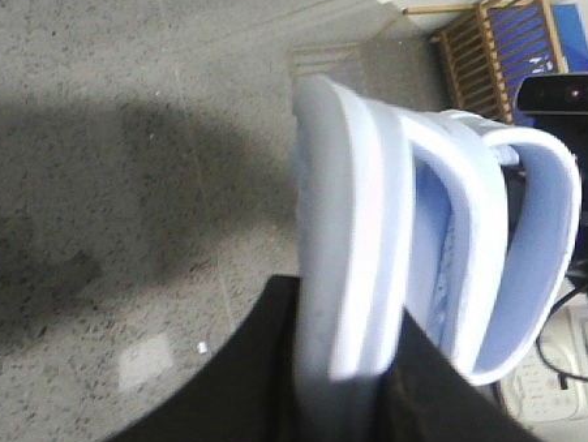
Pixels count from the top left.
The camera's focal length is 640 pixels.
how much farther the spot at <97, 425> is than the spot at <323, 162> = 22 cm
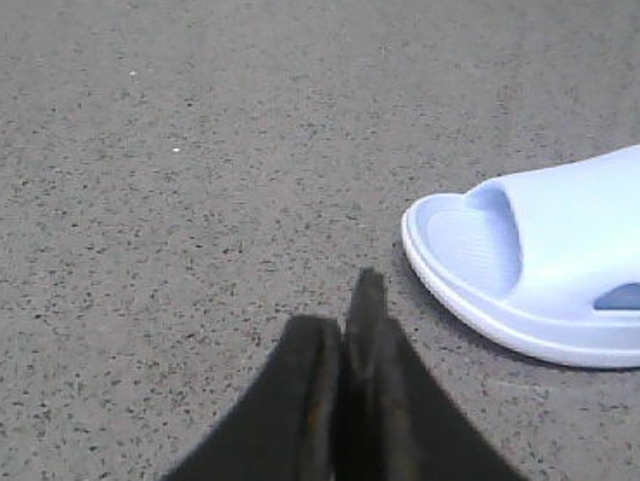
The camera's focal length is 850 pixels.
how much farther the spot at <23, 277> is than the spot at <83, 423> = 7 cm
